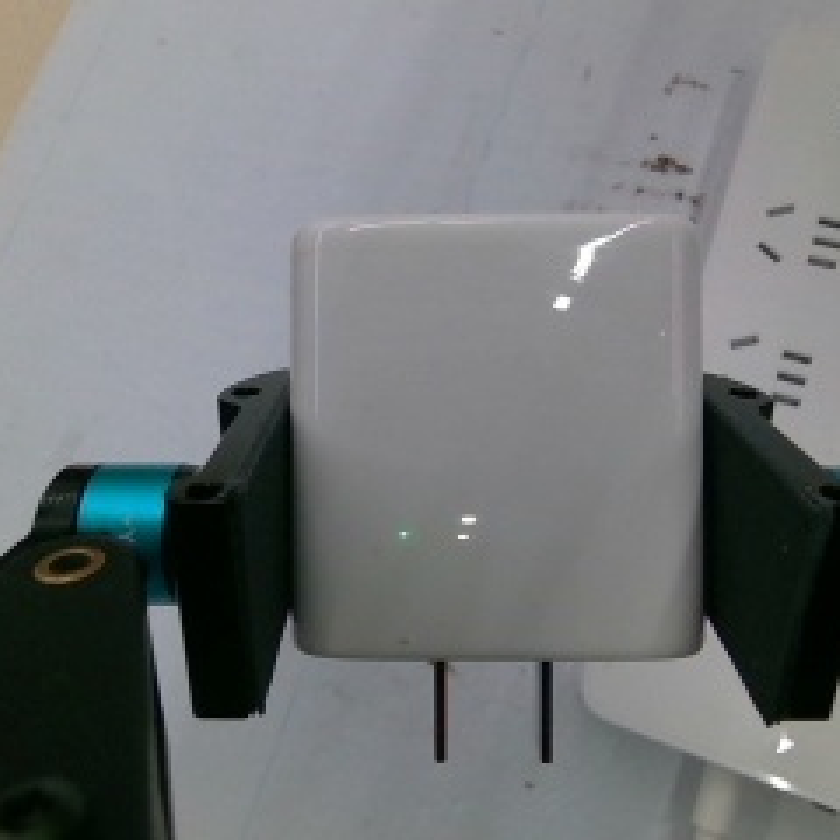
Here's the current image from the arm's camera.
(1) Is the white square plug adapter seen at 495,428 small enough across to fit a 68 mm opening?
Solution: yes
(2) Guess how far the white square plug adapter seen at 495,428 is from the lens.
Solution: approximately 0.088 m
